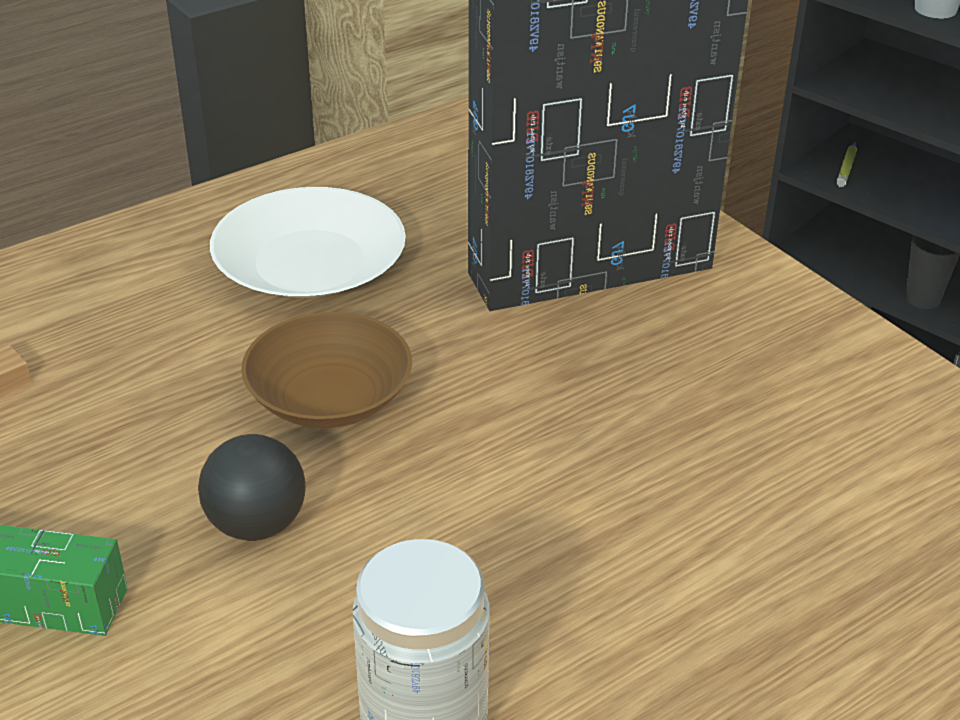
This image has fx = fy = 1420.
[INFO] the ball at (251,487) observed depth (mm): 858
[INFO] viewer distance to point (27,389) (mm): 1015
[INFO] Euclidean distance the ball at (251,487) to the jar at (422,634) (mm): 198
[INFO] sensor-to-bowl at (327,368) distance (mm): 1030
